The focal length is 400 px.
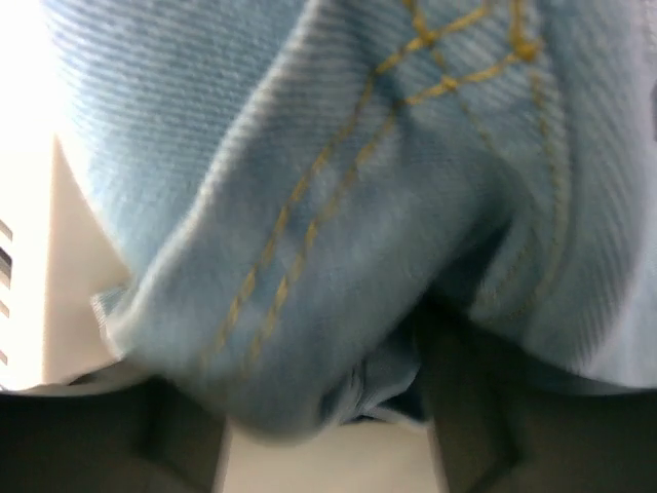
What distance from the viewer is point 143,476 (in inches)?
2.84

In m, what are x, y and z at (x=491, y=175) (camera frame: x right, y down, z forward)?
(0.033, -0.016, 0.082)

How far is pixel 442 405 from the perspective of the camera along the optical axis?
112 millimetres

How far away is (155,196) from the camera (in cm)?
7.6

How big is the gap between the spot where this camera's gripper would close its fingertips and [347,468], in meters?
0.112

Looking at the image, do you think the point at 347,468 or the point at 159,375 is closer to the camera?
the point at 159,375

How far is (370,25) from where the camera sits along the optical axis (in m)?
0.069

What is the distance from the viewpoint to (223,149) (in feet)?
0.239

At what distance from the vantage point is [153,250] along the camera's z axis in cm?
7.9

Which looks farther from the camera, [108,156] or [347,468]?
[347,468]

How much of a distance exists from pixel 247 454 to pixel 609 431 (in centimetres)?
20.1

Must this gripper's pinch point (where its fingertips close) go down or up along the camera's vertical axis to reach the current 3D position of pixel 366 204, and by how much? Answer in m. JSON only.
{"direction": "up", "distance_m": 0.029}

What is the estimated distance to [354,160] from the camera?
0.258ft

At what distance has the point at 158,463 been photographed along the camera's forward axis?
0.077 m

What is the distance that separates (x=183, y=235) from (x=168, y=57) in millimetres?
31

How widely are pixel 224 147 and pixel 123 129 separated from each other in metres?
0.018

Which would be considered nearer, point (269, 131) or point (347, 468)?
point (269, 131)

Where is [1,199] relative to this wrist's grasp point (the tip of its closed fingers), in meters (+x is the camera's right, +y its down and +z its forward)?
(-0.266, -0.061, 0.172)

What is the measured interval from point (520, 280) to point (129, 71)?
0.091m

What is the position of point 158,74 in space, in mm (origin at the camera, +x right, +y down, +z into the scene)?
(-29, -30, 67)

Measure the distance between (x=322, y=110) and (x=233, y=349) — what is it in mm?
51

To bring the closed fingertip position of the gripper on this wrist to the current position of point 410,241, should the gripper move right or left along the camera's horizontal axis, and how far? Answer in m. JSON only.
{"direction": "right", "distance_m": 0.018}

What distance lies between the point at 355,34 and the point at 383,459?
21.5 centimetres

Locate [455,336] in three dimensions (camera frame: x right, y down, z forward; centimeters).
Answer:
(3.1, 2.2, 10.2)

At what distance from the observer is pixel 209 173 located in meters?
0.074
